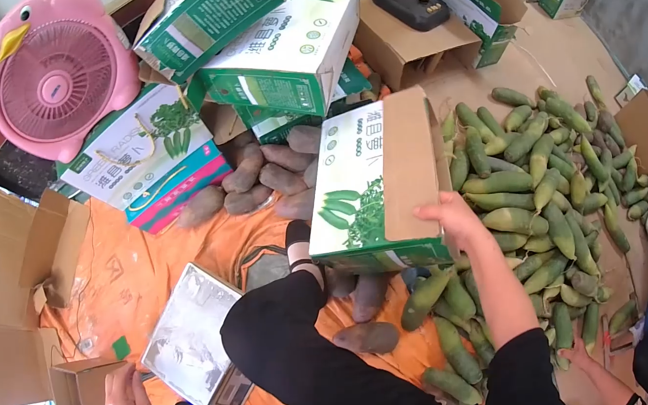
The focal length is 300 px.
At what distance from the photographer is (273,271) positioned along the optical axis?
814mm

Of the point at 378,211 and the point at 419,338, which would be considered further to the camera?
the point at 419,338

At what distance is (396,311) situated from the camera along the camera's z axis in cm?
74.6

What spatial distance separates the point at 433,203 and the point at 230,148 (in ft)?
2.16

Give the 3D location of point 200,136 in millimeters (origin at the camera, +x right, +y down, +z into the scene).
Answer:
(-333, -183, 754)

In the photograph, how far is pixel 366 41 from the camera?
3.083 feet

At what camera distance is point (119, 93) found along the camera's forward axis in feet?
1.64

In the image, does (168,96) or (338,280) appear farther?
(338,280)

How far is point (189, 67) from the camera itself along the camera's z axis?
499 mm

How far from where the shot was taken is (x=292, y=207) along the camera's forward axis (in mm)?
811

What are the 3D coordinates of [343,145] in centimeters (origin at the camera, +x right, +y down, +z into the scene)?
(4.3, -12.3, 64.4)

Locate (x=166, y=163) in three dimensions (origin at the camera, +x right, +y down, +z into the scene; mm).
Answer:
(-430, -115, 742)

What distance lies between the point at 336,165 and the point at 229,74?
0.29 meters

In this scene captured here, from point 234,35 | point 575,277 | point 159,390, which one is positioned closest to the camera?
point 234,35

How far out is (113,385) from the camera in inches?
10.68

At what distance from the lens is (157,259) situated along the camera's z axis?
2.702 feet

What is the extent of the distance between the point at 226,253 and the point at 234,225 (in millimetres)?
85

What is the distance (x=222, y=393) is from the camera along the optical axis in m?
0.63

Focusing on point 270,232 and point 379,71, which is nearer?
point 270,232

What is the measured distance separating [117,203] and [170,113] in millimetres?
314

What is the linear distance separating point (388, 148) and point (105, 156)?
2.071 feet

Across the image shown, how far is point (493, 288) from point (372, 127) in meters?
0.41

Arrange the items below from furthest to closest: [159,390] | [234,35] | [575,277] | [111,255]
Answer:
1. [111,255]
2. [159,390]
3. [575,277]
4. [234,35]
